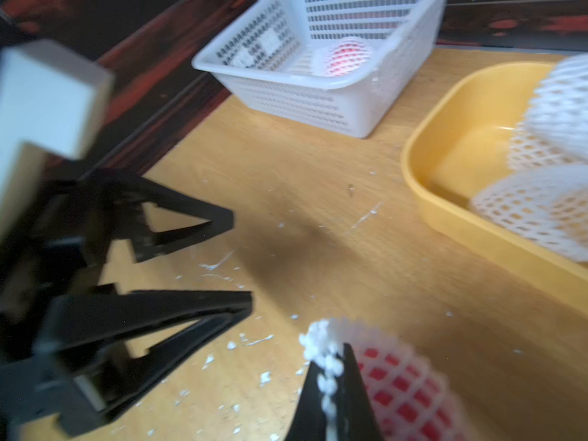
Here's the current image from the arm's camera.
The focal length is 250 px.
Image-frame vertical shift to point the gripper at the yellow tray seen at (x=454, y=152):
Up
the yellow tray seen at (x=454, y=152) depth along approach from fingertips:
21.2 cm
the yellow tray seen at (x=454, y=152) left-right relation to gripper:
Right
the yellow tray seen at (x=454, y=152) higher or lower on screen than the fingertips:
Higher
